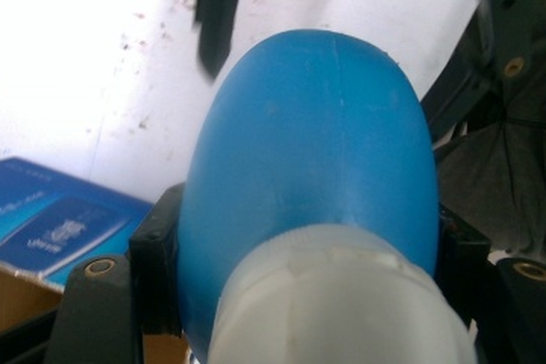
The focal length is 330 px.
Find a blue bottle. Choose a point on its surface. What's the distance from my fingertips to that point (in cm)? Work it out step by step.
Where the fingertips would meet: at (286, 204), depth ~ 11.4 cm
Blue bottle: at (314, 147), depth ~ 7.0 cm
Forward = object depth - fingertip depth = 7.0 - 11.4 = -4.4 cm
Right of the fingertips ~ 0.2 cm
Down from the fingertips ~ -1.5 cm
Total distance = sqrt(forward**2 + right**2 + down**2) = sqrt((-4.4)**2 + 0.2**2 + (-1.5)**2) = 4.7 cm
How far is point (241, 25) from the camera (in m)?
0.310
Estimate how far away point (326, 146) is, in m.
0.070
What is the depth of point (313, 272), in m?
0.051
